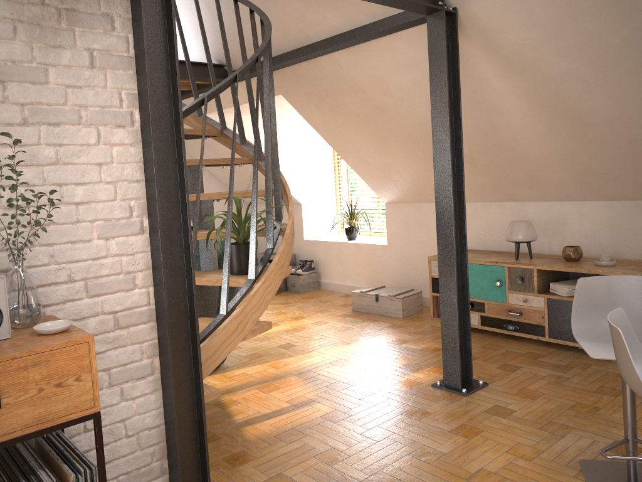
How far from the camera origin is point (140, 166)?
221cm

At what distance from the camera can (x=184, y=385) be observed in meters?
2.30

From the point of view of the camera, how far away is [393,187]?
5744 mm

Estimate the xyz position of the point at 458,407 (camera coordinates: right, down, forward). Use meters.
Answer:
(0.81, 1.12, 3.26)

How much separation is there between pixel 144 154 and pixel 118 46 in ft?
1.38

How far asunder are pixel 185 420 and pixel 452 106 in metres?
2.39

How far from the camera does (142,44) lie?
212 centimetres

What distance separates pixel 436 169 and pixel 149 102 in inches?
76.2

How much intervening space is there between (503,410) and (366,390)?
87 centimetres

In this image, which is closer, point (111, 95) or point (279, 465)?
point (111, 95)

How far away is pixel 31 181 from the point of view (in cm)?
195

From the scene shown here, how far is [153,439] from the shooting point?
226 cm

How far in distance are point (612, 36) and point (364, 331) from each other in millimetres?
3045

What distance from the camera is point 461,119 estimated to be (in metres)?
3.46

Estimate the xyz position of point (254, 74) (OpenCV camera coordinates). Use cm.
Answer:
(-59, -127, 494)

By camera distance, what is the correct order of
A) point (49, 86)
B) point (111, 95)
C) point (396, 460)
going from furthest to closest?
point (396, 460) → point (111, 95) → point (49, 86)

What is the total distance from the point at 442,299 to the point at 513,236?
1.28 meters

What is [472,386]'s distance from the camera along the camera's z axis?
3.53 meters

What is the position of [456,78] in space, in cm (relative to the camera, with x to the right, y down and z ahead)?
(84, -86, 346)

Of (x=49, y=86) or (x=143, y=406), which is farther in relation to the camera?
(x=143, y=406)

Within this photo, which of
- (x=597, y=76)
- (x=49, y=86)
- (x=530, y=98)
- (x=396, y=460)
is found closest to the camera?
(x=49, y=86)

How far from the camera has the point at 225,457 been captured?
284 cm

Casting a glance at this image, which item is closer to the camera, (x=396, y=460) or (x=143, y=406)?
(x=143, y=406)
